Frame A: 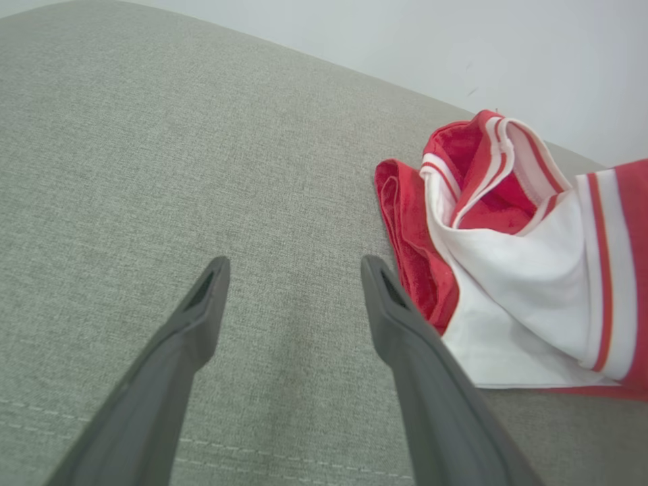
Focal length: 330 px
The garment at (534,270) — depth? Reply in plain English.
The distance between the lens and the garment at (534,270) is 0.153 m.
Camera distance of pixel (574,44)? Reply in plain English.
Seen from the camera, pixel (574,44) lies at a depth of 0.555 m.
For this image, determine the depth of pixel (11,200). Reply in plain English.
Pixel (11,200) appears at a camera distance of 0.134 m.
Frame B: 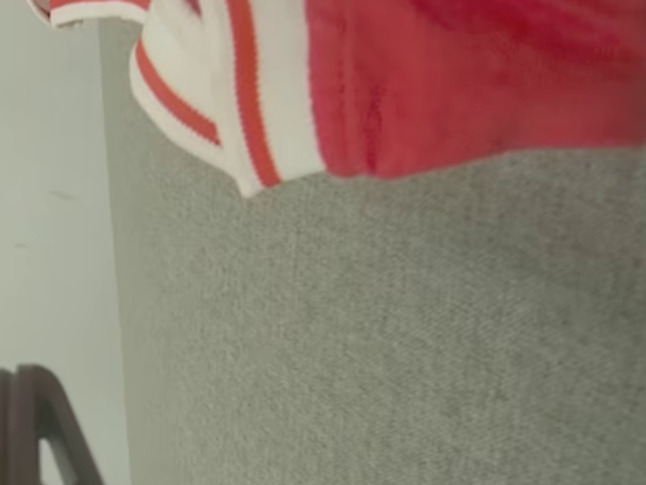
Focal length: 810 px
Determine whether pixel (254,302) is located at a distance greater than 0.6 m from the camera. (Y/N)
N
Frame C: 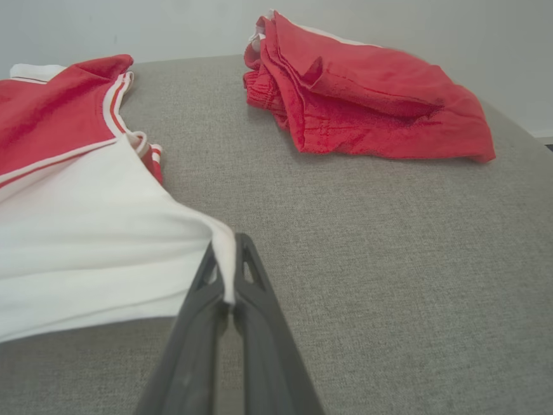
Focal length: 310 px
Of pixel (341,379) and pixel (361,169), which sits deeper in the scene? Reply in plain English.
Between pixel (341,379) and pixel (361,169), the one lying at greater depth is pixel (361,169).
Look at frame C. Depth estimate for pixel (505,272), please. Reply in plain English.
Relative to the camera, pixel (505,272) sits at a depth of 0.179 m.
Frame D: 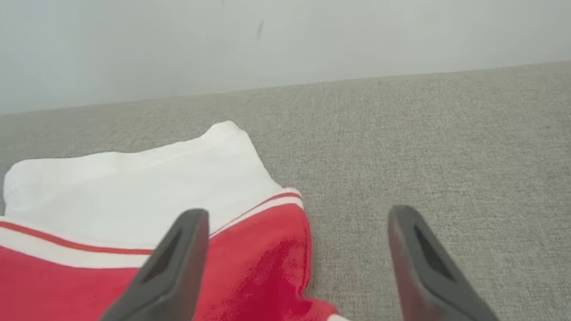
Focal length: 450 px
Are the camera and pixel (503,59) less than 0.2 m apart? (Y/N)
N
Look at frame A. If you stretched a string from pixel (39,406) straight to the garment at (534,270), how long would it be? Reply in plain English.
Measured point to point, pixel (39,406) and the garment at (534,270) are 0.203 m apart.
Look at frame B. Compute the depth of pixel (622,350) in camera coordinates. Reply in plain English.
Seen from the camera, pixel (622,350) lies at a depth of 0.151 m.
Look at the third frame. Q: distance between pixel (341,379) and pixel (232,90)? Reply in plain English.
Going straight from pixel (341,379) to pixel (232,90) covers 0.258 m.
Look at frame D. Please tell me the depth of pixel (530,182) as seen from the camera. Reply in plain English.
The distance between the camera and pixel (530,182) comes out to 0.197 m.
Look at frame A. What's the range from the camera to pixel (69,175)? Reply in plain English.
Pixel (69,175) lies at roughly 0.151 m from the camera.
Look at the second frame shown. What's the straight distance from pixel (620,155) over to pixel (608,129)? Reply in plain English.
Straight-line distance, pixel (620,155) to pixel (608,129): 0.015 m.
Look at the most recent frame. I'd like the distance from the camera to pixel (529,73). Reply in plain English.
The distance from the camera to pixel (529,73) is 0.288 m.
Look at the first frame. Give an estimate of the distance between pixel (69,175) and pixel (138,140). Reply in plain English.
From pixel (69,175) to pixel (138,140) it is 0.043 m.
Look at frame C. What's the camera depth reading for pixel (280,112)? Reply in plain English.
The z-distance from the camera to pixel (280,112) is 0.246 m.
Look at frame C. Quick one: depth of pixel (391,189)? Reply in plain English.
Judging by eye, pixel (391,189) is 0.213 m from the camera.
